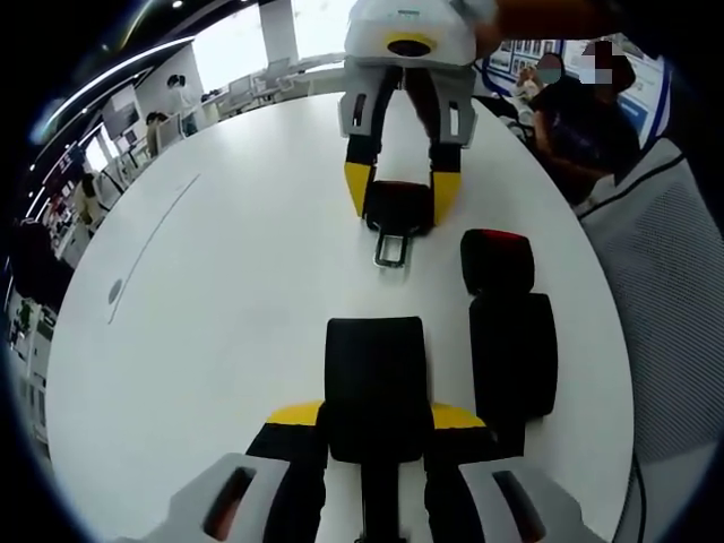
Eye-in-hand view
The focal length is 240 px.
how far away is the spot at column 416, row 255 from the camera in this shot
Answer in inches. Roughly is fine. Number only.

7

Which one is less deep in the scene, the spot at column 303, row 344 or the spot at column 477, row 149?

spot at column 303, row 344

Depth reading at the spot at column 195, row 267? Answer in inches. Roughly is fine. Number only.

7

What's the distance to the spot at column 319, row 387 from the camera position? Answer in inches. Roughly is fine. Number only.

5

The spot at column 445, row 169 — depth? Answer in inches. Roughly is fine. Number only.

6

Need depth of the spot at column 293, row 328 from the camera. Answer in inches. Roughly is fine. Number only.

6

